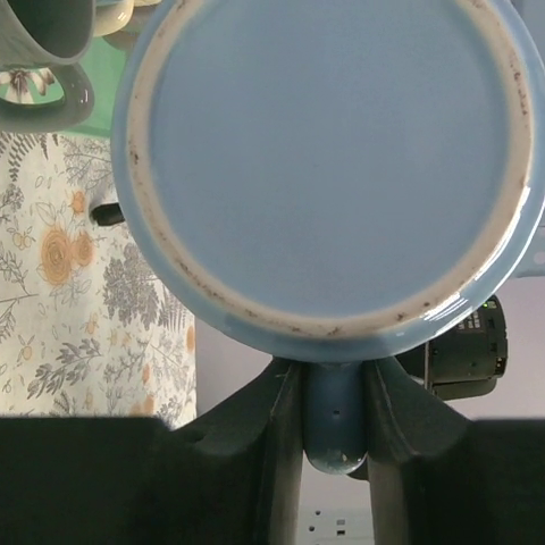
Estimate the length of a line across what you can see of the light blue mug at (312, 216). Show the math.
Real size ≈ 9.5 cm
Edge pixels: (125, 216), (539, 216)
Size in pixels = 539 − 125 = 414 px
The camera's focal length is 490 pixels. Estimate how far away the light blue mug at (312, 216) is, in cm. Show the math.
Distance from the camera = focal length × real size ÷ size in pixels = 490 × 9.5 ÷ 414 = 11.2 cm
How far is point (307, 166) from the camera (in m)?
0.111
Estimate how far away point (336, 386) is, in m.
0.122
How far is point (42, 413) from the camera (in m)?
0.348
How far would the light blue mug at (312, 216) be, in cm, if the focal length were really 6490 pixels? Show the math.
Distance from the camera = focal length × real size ÷ size in pixels = 6490 × 9.5 ÷ 414 = 148.9 cm
